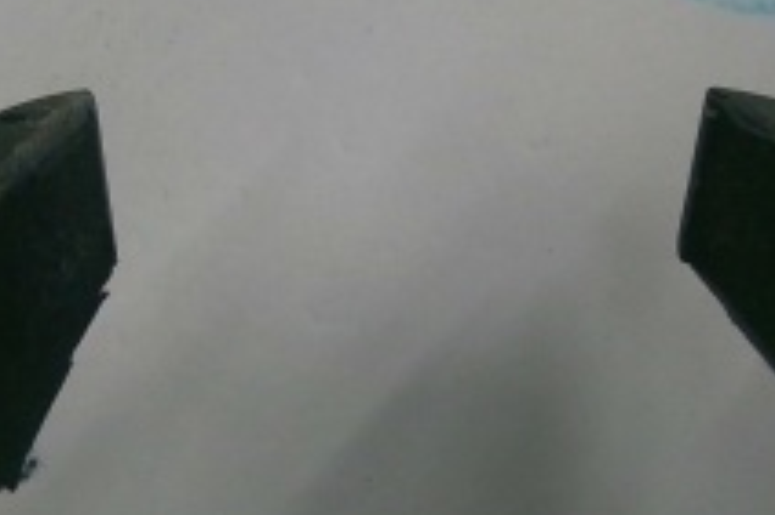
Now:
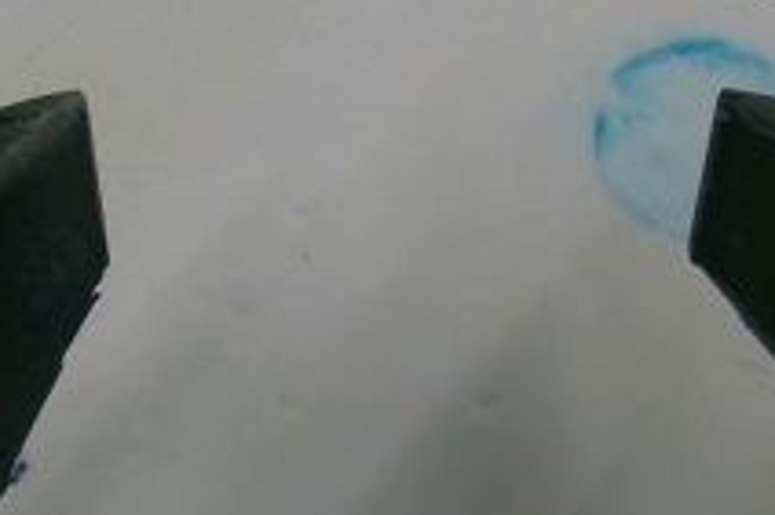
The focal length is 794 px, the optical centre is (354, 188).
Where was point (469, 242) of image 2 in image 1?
[524, 14]
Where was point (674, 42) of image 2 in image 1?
out of view
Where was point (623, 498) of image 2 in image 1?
[660, 217]
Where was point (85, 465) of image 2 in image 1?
[162, 201]
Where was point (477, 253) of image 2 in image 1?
[531, 23]
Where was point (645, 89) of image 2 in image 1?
out of view
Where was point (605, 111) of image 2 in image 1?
out of view
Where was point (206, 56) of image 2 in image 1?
out of view
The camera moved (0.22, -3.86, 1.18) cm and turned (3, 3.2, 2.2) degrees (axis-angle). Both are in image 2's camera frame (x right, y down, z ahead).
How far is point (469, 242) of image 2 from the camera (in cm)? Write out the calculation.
Match in image 1: (524, 14)
Lens distortion: small
Without the rotation = (524, 14) rotated by (-3, -3.2, -2.2) degrees = (471, 53)
Shift in y = 53 - 242 = -189 px
Pixels from centre = 53 - 188 = -135 px
Depth = (focal length * move down - pixels from centre * move ahead) / shift = (794 * (-3.86) - (-135) * 1.18) / (-189) = (-3064.84 - (-159.3)) / (-189) = -2905.54 / (-189) = 15.4 cm
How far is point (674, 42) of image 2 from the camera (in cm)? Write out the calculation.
Match in image 1: out of view, so can't triangulate
Estimated depth ≈ 16.7 cm
